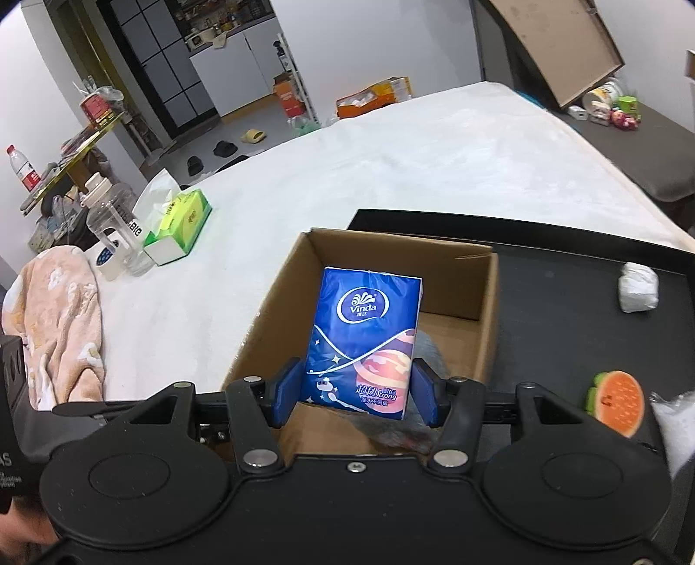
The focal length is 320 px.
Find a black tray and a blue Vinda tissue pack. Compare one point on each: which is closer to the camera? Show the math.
Black tray: at (565, 330), depth ≈ 25.0 cm
Blue Vinda tissue pack: at (365, 322), depth ≈ 13.6 cm
Compare the depths: 13.6 < 25.0
Closer to the camera: blue Vinda tissue pack
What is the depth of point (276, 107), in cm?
218.1
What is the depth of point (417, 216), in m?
0.349
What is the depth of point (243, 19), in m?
1.903
